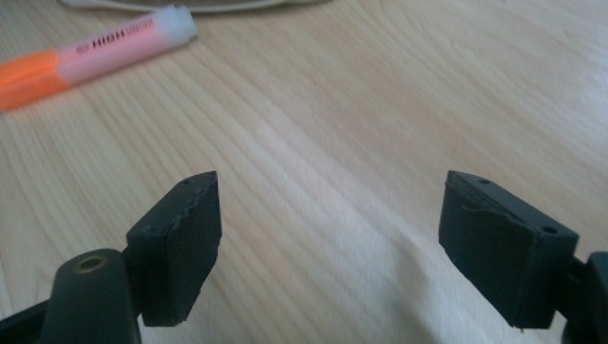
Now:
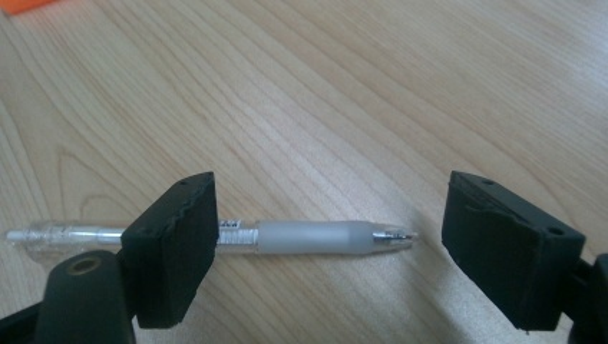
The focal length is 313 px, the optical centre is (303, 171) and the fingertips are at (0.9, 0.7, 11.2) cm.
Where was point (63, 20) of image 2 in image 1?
[53, 117]
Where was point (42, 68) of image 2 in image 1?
[28, 172]
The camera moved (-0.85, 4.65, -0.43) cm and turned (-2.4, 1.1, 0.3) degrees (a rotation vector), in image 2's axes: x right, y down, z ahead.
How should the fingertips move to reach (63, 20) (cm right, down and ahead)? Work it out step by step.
Match in image 1: (53, 117)
Lens distortion: small
Corrected for the turn = (53, 117) rotated by (2.4, -1.1, -0.3) degrees = (41, 104)
Parallax in y = 104 − 20 = 84 px
Pixels from centre = 104 − 171 = -67 px
Depth = (focal length × move down − pixels from centre × move ahead) ÷ parallax = (313 × 4.65 − (-67) × (-0.43)) ÷ 84 = (1455.45 − 28.81) ÷ 84 = 1426.64 ÷ 84 = 17.0 cm
Right of the camera ≈ -13.2 cm
Down from the camera ≈ -8.3 cm
From the fingertips = (right, down, depth) − fingertips = (-13.2, -8.3, 17.0) − (0.9, 0.7, 11.2) = (-14.1, -9.0, 5.8) cm
If I closed now, would that point be between the fingertips? no
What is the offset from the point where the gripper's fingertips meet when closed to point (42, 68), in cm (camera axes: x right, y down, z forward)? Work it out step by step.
Match in image 1: (28, 172)
Lens distortion: small
Corrected for the turn = (28, 172) rotated by (2.4, -1.1, -0.3) degrees = (17, 160)
Parallax in y = 160 − 68 = 92 px
Pixels from centre = 160 − 171 = -11 px
Depth = (focal length × move down − pixels from centre × move ahead) ÷ parallax = (313 × 4.65 − (-11) × (-0.43)) ÷ 92 = (1455.45 − 4.73) ÷ 92 = 1450.72 ÷ 92 = 15.8 cm
Right of the camera ≈ -13.3 cm
Down from the camera ≈ -5.3 cm
From the fingertips = (right, down, depth) − fingertips = (-13.3, -5.3, 15.8) − (0.9, 0.7, 11.2) = (-14.2, -6.0, 4.6) cm
If I closed now, would that point be between the fingertips? no
